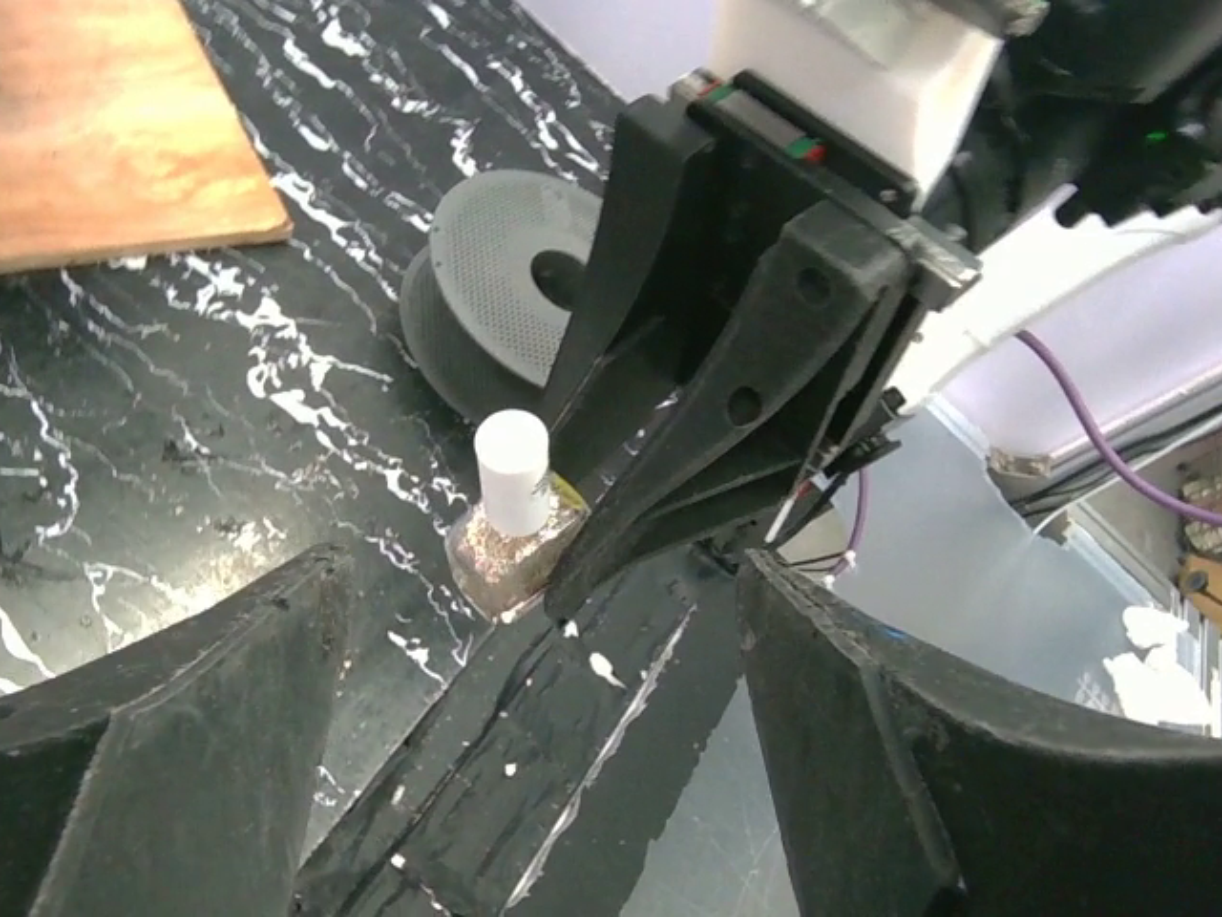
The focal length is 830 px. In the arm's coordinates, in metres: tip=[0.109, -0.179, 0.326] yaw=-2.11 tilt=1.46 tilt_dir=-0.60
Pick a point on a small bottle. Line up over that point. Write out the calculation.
Small bottle: pixel (508, 539)
Where the gripper would land: (234, 822)
Error right in the image ~ 0.013 m
Error up in the image ~ 0.027 m
Image right, in the arm's axes = (cos(yaw), sin(yaw)) = (cos(-2.11), sin(-2.11)) = (-0.513, -0.858)
Image up, in the arm's axes = (-sin(yaw), cos(yaw)) = (0.858, -0.513)
Move = error right * image right + error up * image up = 0.013 * (-0.513, -0.858) + 0.027 * (0.858, -0.513) = (0.016, -0.025) m
New position = tip + move = (0.109, -0.179) + (0.016, -0.025) = (0.125, -0.204) m
Distance to move = sqrt(0.016**2 + (-0.025)**2) = 0.030 m
Lined up before moving (within 0.02 m)? 0.030 >= 0.02, so no
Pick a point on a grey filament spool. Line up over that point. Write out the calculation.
Grey filament spool: pixel (491, 281)
Where the gripper would land: (234, 822)
Error right in the image ~ 0.085 m
Error up in the image ~ 0.322 m
Image right, in the arm's axes = (cos(yaw), sin(yaw)) = (cos(-2.11), sin(-2.11)) = (-0.513, -0.858)
Image up, in the arm's axes = (-sin(yaw), cos(yaw)) = (0.858, -0.513)
Move = error right * image right + error up * image up = 0.085 * (-0.513, -0.858) + 0.322 * (0.858, -0.513) = (0.233, -0.238) m
New position = tip + move = (0.109, -0.179) + (0.233, -0.238) = (0.342, -0.417) m
Distance to move = sqrt(0.233**2 + (-0.238)**2) = 0.333 m
Lined up before moving (within 0.02 m)? 0.333 >= 0.02, so no
